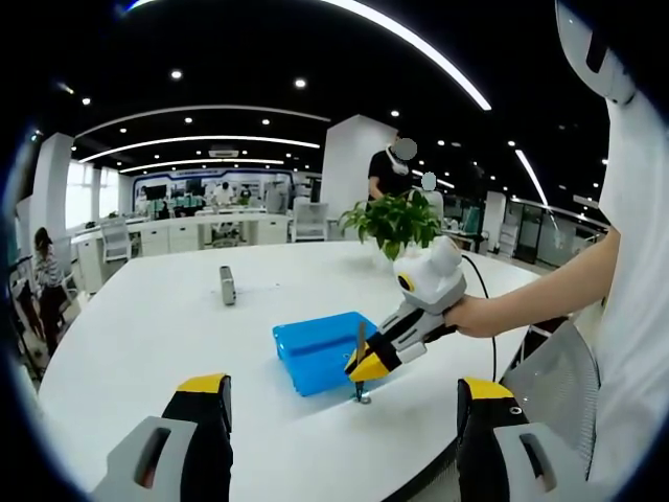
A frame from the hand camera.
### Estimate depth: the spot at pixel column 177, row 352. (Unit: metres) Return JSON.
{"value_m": 0.28}

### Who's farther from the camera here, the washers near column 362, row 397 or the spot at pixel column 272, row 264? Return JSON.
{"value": "spot at pixel column 272, row 264"}

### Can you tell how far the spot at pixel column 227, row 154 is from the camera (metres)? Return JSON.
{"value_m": 4.38}

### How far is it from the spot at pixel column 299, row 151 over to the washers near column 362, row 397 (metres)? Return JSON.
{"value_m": 5.66}

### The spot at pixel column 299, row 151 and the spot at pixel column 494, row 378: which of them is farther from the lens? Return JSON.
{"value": "spot at pixel column 299, row 151"}

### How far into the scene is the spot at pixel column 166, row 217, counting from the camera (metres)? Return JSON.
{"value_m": 3.66}

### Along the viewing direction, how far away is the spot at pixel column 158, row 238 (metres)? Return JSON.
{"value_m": 1.81}

